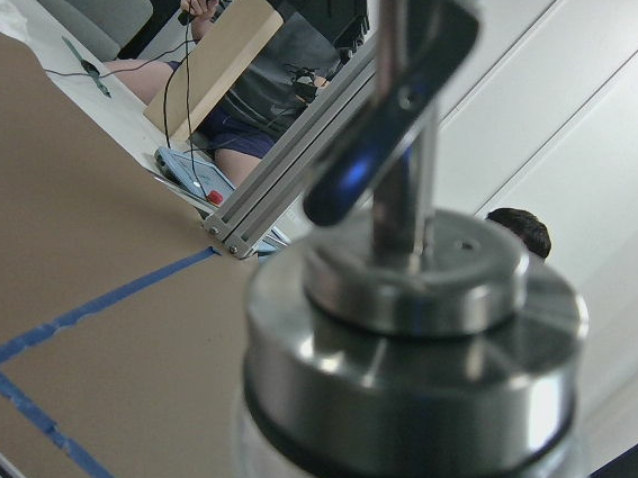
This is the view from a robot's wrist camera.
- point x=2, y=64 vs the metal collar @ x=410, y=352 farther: point x=2, y=64
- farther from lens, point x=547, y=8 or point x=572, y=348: point x=547, y=8
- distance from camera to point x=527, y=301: 15 cm
